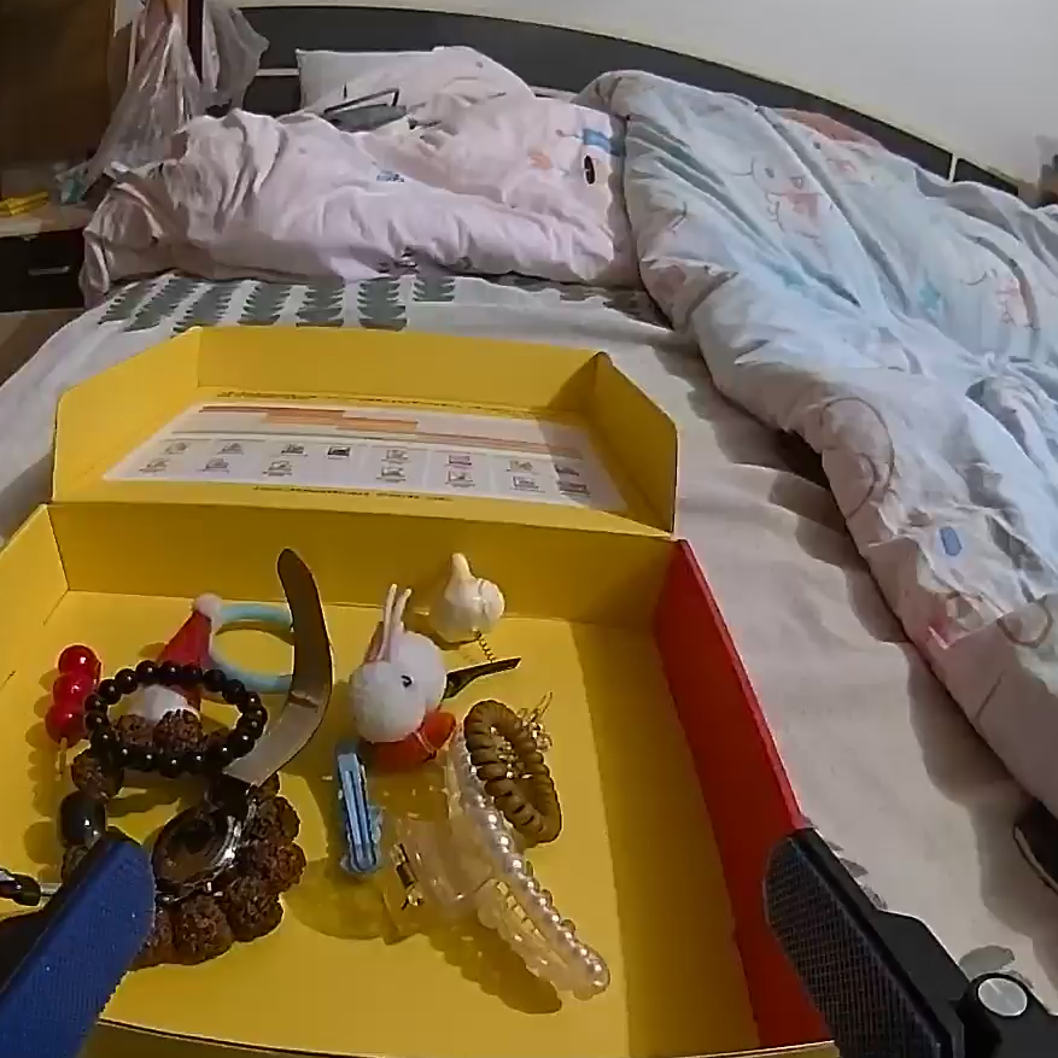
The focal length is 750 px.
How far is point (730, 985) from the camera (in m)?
0.218
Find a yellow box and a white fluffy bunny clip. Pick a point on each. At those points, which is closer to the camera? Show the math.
Yellow box: pixel (349, 1022), depth ≈ 20.1 cm
White fluffy bunny clip: pixel (396, 695), depth ≈ 26.0 cm
Depths: 20.1 < 26.0
Closer: yellow box
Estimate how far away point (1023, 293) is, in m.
0.933
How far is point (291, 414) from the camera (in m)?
0.485
